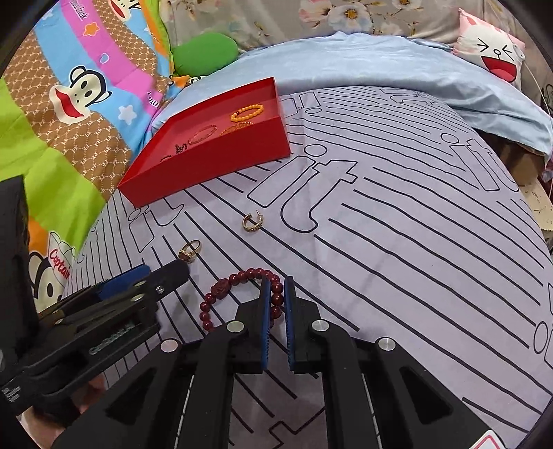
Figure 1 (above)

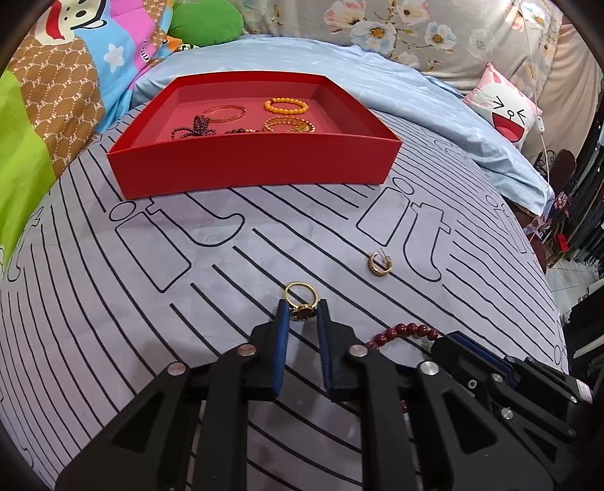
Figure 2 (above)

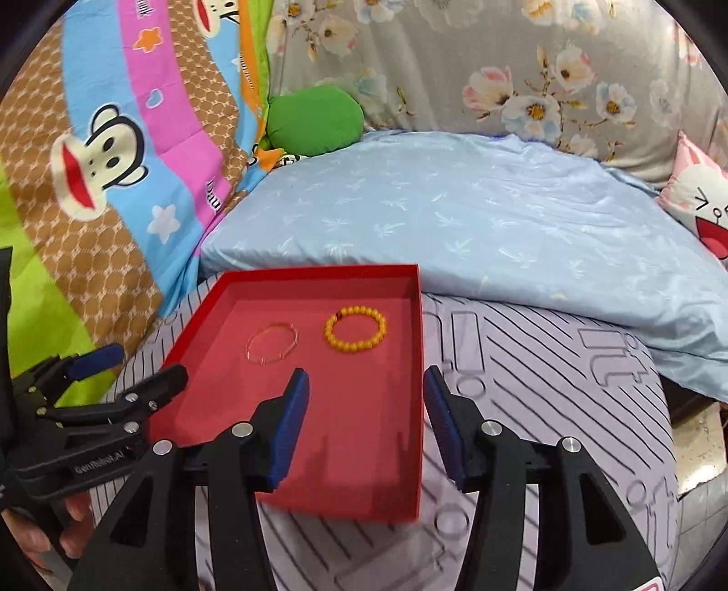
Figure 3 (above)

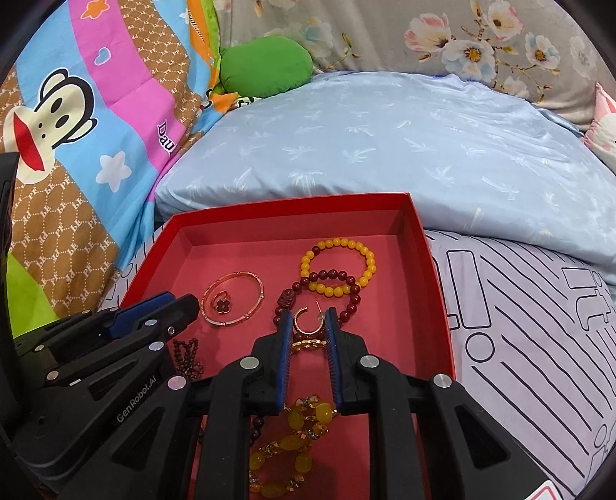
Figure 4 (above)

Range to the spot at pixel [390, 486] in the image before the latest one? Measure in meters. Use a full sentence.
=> The distance between the camera and the spot at pixel [390, 486] in the image before the latest one comes out to 0.175m.
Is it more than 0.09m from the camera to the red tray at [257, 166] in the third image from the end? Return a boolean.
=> True
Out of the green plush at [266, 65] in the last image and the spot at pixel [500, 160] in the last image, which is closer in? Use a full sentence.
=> Checking the green plush at [266, 65] in the last image against the spot at pixel [500, 160] in the last image, the one with less depth is the spot at pixel [500, 160] in the last image.
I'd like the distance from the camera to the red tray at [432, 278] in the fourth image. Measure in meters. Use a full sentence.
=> The z-distance from the camera to the red tray at [432, 278] in the fourth image is 0.131m.
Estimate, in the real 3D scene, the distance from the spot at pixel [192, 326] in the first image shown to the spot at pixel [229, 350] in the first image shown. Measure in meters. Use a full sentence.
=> A straight line from the spot at pixel [192, 326] in the first image shown to the spot at pixel [229, 350] in the first image shown would be 0.097m long.
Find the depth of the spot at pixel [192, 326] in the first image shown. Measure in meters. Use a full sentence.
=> The camera is separated from the spot at pixel [192, 326] in the first image shown by 0.144m.
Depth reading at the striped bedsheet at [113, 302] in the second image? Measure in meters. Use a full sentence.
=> In camera coordinates, the striped bedsheet at [113, 302] in the second image has a depth of 0.108m.
